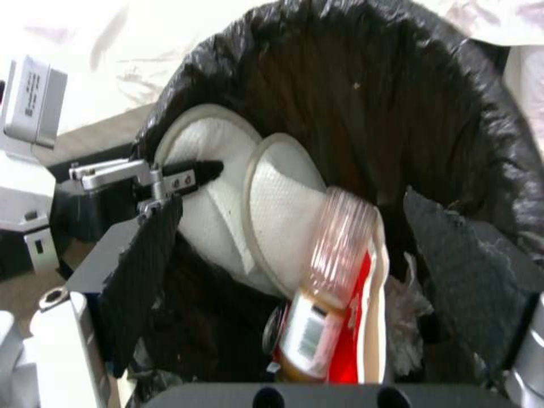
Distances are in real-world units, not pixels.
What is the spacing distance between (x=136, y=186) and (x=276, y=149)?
0.121 meters

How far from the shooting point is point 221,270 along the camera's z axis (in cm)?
27.3

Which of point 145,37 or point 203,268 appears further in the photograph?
point 145,37

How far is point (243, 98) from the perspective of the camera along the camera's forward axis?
234 millimetres

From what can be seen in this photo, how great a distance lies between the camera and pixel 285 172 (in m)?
0.260

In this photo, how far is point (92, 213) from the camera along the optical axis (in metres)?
0.174

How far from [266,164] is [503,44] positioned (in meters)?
0.403

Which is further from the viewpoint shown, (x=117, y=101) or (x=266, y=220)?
(x=117, y=101)

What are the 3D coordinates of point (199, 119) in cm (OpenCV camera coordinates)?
(-6.0, -4.8, 22.1)

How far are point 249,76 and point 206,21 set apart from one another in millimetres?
223

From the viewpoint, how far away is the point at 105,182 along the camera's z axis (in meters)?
0.177

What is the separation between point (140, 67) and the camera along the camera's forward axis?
0.406 m

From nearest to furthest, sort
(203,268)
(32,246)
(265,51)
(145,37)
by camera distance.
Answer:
(32,246)
(265,51)
(203,268)
(145,37)

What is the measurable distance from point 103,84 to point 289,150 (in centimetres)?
31.8

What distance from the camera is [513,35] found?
39.7 centimetres

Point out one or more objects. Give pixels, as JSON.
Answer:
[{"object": "clear bottle", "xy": [334, 266]}, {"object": "red-white carton", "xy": [362, 340]}]

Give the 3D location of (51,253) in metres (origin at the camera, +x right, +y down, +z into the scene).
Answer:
(-0.136, 0.024, 0.167)

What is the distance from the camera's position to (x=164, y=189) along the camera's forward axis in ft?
0.685
